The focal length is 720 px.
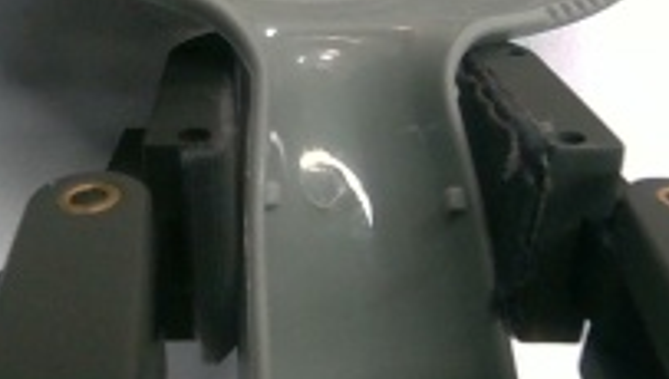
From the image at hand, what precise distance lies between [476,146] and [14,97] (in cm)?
7.7

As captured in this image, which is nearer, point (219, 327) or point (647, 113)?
point (219, 327)

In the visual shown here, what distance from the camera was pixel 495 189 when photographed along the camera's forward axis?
86 mm

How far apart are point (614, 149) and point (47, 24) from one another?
97 millimetres

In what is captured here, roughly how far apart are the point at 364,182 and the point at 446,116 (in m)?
0.014

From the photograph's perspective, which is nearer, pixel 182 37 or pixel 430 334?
pixel 430 334

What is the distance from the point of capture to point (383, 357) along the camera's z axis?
81mm

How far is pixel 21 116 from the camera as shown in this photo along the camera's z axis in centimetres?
11.7

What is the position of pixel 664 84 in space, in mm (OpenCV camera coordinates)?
(82, -26, 181)

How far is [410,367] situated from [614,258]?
0.025 meters

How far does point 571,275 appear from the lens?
0.268 ft

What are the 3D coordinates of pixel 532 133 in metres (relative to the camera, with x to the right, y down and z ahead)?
(0.022, -0.006, 0.080)

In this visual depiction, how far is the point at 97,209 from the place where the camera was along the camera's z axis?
70 mm

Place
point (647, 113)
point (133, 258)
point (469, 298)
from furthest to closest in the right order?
point (647, 113)
point (469, 298)
point (133, 258)

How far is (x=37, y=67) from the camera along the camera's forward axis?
0.121m

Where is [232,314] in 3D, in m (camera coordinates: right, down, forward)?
(-0.012, 0.014, 0.083)

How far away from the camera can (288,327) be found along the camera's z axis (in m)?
0.080

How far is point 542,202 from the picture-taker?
0.078m

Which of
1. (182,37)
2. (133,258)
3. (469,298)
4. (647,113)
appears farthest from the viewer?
(647,113)

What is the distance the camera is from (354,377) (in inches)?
3.12

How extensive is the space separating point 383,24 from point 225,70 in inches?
0.92

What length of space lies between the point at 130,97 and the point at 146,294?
0.239ft
